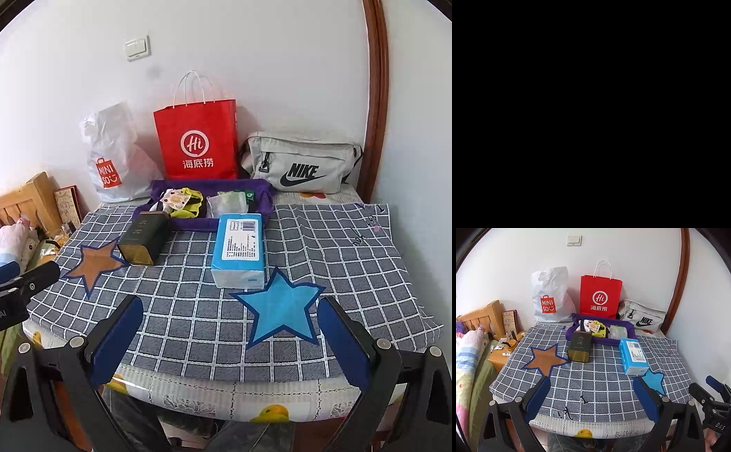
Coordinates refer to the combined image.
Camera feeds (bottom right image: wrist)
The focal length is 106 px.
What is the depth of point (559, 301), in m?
0.476
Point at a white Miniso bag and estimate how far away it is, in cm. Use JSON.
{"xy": [549, 300], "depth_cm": 46.6}
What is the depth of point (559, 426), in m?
0.225
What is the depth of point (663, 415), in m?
0.051
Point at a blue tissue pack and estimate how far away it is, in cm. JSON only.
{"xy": [634, 356], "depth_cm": 37.8}
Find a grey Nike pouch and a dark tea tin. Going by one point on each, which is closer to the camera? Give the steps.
Grey Nike pouch: pixel (643, 317), depth ~ 59.5 cm
Dark tea tin: pixel (579, 347), depth ~ 37.8 cm
Depths: 37.8 < 59.5
Closer: dark tea tin
